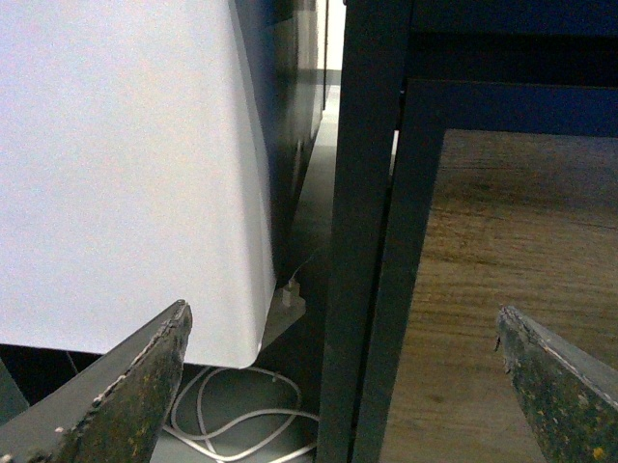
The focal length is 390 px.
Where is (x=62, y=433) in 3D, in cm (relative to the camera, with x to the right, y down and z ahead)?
(-3.8, 3.0, 5.8)

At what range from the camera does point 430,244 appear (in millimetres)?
295

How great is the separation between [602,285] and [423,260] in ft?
0.460

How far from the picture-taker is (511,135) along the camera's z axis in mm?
243

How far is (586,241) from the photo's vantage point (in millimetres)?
280

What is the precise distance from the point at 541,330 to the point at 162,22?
0.225 m

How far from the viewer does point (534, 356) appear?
8.5cm

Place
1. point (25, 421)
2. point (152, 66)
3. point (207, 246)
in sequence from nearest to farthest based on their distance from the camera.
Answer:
point (25, 421) → point (152, 66) → point (207, 246)

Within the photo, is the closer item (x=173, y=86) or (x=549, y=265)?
(x=173, y=86)

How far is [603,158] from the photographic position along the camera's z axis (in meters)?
0.245

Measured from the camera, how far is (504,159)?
25.3cm

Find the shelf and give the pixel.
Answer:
(512, 92)

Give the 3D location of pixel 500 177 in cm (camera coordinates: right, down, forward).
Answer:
(13.1, -4.0, 26.0)

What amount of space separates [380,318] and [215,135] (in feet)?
0.649

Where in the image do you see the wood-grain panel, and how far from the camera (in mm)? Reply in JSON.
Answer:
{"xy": [492, 290], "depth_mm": 312}

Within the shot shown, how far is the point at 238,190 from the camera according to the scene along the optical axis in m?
0.261

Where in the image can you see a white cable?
(242, 424)

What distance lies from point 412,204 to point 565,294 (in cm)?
15.7

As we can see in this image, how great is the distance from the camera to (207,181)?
0.255m

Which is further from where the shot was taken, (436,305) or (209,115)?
(436,305)
